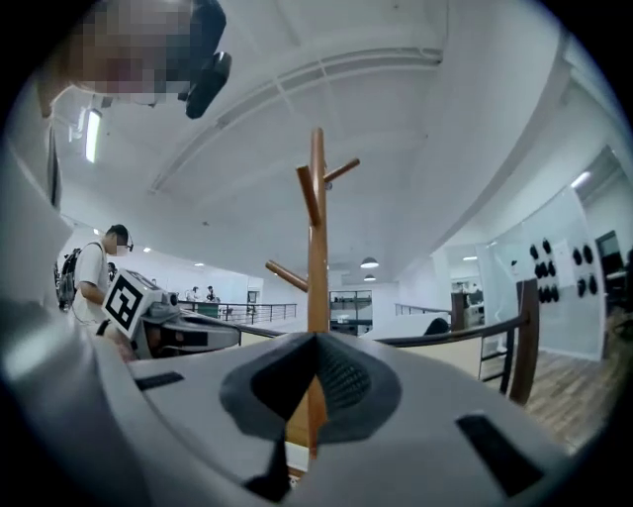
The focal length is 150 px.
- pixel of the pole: (316,227)
